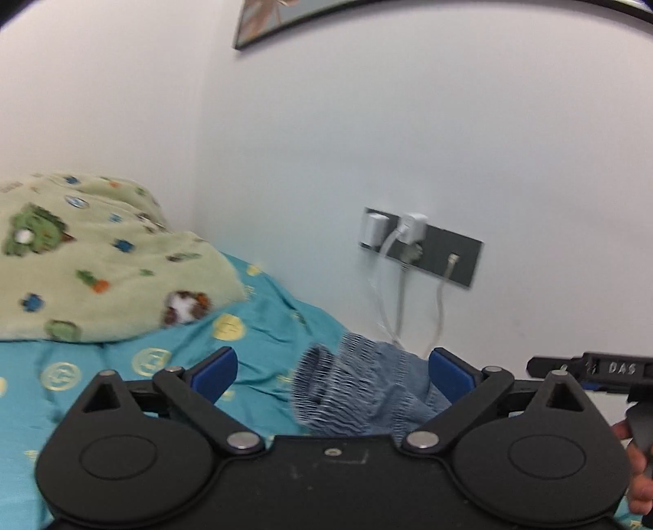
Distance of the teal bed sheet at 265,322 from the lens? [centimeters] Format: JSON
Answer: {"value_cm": 55.4}
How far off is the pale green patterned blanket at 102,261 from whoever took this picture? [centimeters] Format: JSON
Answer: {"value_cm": 50.1}
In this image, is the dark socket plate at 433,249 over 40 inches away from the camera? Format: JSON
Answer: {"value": false}
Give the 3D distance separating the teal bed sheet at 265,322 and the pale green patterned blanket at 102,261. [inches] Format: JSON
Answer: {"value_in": 15.0}
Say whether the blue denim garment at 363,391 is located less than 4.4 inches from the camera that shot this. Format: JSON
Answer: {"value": false}
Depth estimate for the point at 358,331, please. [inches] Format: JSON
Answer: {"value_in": 25.8}
